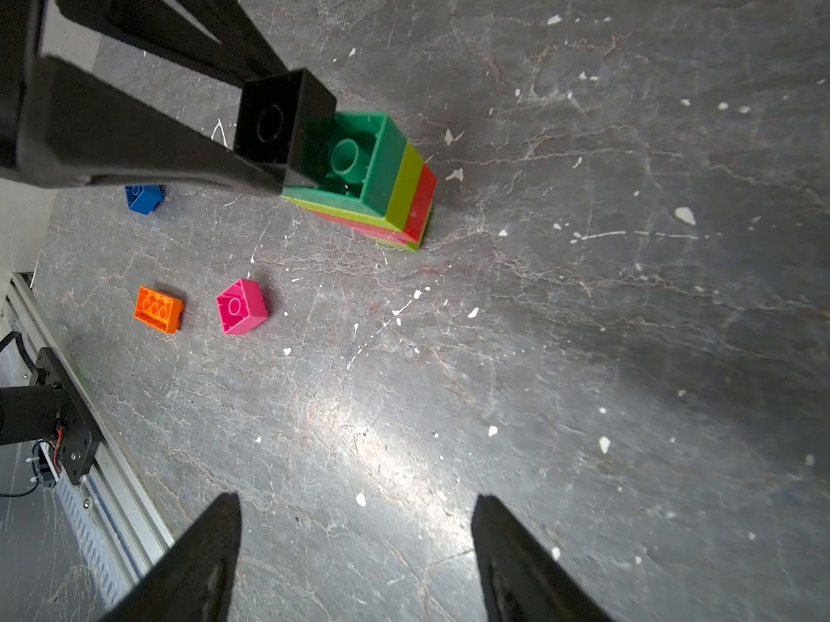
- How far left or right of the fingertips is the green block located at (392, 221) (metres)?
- Right 0.012 meters.
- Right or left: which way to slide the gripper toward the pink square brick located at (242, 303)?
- Left.
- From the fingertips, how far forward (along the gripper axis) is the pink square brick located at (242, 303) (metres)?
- ~0.186 meters.
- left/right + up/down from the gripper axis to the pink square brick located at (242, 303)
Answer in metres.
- Left 0.097 meters, down 0.031 meters.
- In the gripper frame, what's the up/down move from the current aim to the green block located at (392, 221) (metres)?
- Up 0.049 meters.
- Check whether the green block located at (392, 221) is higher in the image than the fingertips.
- Yes.
